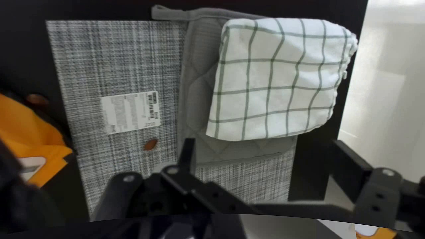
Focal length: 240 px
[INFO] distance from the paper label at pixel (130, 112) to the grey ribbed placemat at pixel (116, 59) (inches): 2.3
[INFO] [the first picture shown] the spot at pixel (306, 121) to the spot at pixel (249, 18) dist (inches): 6.6
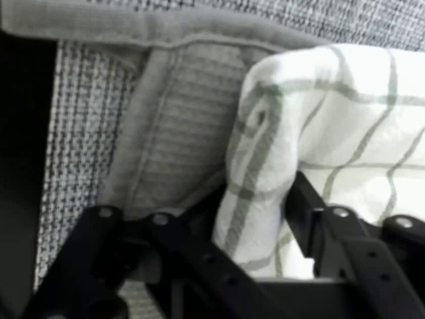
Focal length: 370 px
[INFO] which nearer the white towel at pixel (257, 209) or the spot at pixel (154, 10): spot at pixel (154, 10)
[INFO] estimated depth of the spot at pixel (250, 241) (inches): 5.5
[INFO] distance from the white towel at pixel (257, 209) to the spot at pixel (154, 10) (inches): 3.0
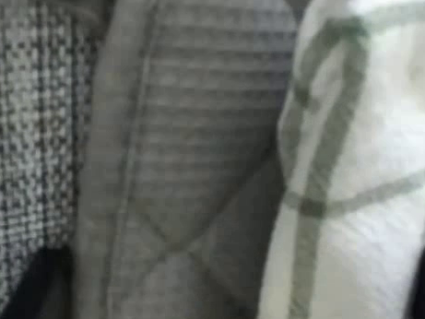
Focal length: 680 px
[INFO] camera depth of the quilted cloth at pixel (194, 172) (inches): 6.5
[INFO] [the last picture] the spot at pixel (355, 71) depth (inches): 5.5
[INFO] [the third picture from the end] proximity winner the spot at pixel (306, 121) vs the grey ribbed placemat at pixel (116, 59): grey ribbed placemat at pixel (116, 59)
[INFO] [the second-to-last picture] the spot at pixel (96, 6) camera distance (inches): 3.8
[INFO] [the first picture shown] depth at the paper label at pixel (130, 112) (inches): 10.7
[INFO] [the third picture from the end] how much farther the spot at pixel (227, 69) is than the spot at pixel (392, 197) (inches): 6.9
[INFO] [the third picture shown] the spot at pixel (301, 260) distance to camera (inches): 5.8
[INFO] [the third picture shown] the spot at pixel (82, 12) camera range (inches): 5.7
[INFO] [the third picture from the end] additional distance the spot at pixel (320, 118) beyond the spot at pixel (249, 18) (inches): 3.0
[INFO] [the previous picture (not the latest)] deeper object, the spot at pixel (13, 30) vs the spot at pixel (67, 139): spot at pixel (67, 139)
